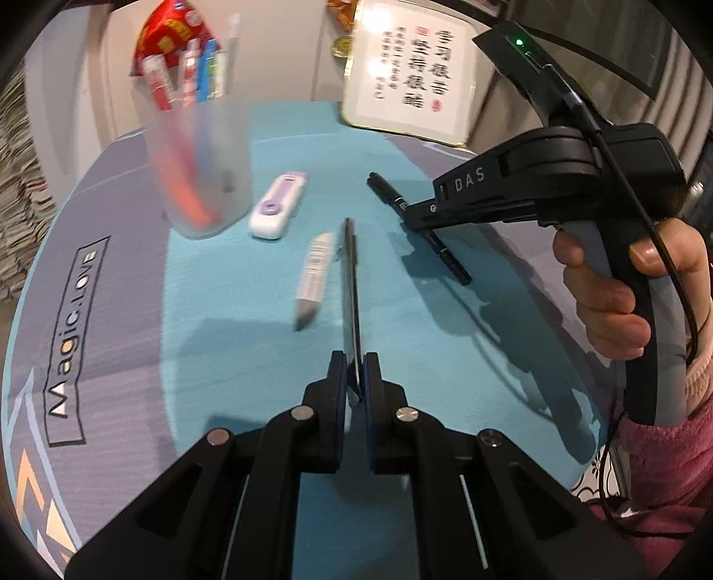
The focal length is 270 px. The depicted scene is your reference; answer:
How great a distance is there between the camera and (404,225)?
0.691 feet

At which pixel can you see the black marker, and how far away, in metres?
(446, 257), 0.184 metres

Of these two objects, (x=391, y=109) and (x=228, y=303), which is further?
(x=391, y=109)

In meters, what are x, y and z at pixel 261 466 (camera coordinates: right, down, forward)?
(-0.023, 0.042, 0.052)

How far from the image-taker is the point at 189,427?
0.314 feet

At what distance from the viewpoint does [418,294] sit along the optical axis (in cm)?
16.8

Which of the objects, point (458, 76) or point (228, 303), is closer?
point (228, 303)

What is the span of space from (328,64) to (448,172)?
2.044ft

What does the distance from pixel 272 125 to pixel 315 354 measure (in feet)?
1.05

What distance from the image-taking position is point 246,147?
0.508 ft

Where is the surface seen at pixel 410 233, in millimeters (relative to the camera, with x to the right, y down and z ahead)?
(40, -45, 205)

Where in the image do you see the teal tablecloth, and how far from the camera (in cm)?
(232, 348), 12.5 cm

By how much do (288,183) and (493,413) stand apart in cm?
21.0

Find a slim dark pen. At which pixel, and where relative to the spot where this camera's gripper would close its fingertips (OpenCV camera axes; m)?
(350,277), offset (-0.004, -0.043, 0.029)

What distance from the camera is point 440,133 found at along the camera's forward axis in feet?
1.13

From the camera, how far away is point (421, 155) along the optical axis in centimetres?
30.6

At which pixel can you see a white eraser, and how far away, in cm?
(315, 272), 14.7 cm

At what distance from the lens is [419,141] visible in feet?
1.11

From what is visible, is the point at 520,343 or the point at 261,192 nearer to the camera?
the point at 520,343

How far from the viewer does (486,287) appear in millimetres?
183

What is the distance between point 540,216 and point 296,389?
14.6cm
